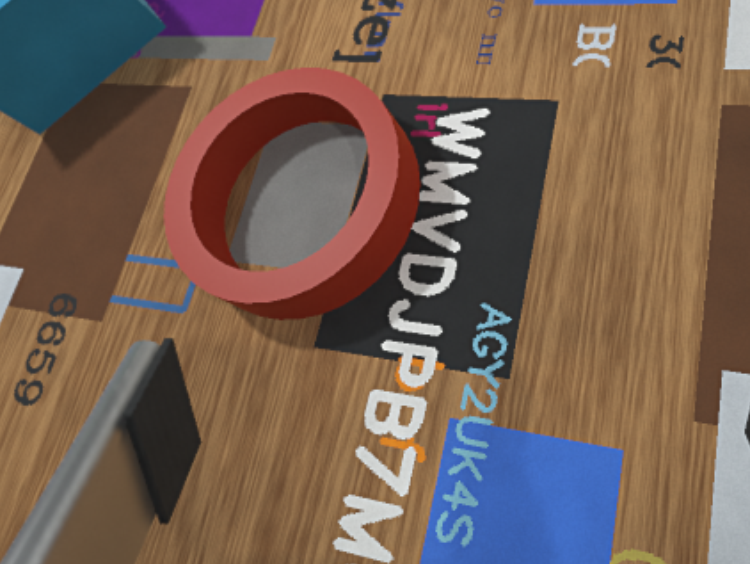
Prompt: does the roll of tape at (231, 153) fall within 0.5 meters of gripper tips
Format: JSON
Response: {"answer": true}

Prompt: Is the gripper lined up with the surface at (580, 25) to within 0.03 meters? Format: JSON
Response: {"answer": false}

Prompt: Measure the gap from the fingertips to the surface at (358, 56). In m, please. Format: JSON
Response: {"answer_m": 0.231}

